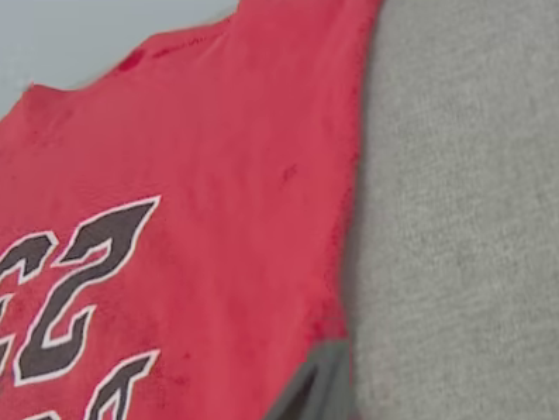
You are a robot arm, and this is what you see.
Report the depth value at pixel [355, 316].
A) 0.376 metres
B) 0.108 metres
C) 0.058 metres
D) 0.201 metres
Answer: D) 0.201 metres
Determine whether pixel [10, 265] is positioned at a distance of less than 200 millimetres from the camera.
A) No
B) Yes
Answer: A) No
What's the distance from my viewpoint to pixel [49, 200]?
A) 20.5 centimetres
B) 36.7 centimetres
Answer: B) 36.7 centimetres
